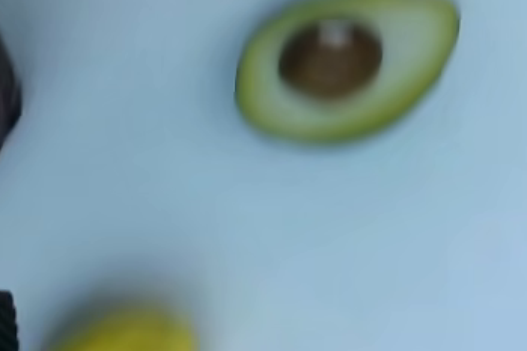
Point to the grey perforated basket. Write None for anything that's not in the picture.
None
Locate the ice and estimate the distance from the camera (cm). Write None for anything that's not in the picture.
None
